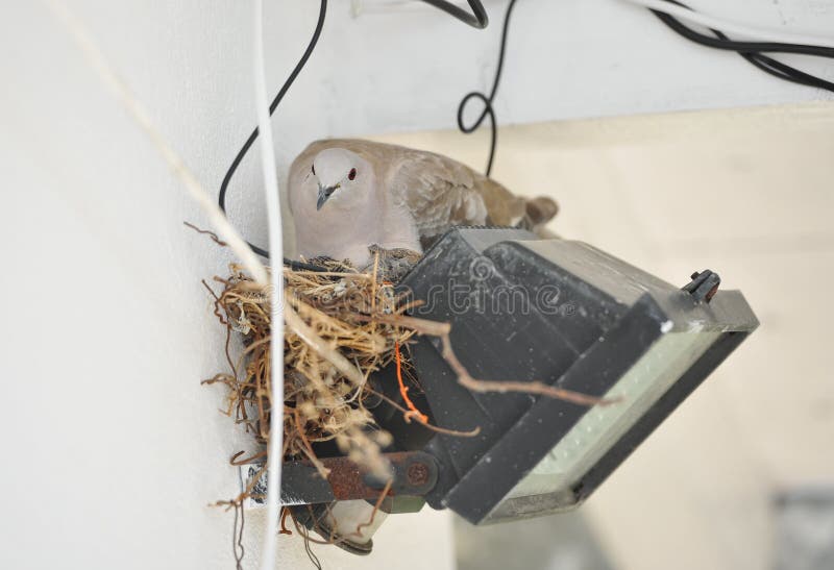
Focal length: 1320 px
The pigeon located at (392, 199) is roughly 9.4 cm across.
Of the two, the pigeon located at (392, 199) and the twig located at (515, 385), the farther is the pigeon.
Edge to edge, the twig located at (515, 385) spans 0.6 cm.
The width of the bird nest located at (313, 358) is 14.5 cm.
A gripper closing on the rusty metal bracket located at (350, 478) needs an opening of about 2.8 cm.
